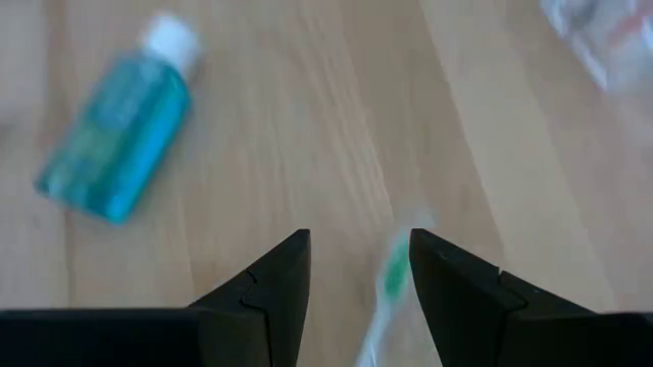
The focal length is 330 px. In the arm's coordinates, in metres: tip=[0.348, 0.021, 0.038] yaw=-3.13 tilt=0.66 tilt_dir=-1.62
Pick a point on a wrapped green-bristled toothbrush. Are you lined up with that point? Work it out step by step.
Wrapped green-bristled toothbrush: at (391, 275)
Where the gripper would land, going straight down: (346, 253)
Offset right in the picture ≈ 0.021 m
Offset up in the picture ≈ -0.010 m
Picture right, in the arm's axes = (cos(yaw), sin(yaw)) = (cos(-3.13), sin(-3.13)) = (-1.000, -0.012)
Picture up, in the arm's axes = (-sin(yaw), cos(yaw)) = (0.012, -1.000)
Move = offset right × picture right + offset up × picture up = 0.021 × (-1.000, -0.012) + (-0.010) × (0.012, -1.000) = (-0.021, 0.010) m
New position = tip + move = (0.348, 0.021) + (-0.021, 0.010) = (0.327, 0.031) m
Length of the move = √((-0.021)² + 0.010²) = 0.023 m
Lined up (within 0.02 m)? 0.023 ≥ 0.02, so no
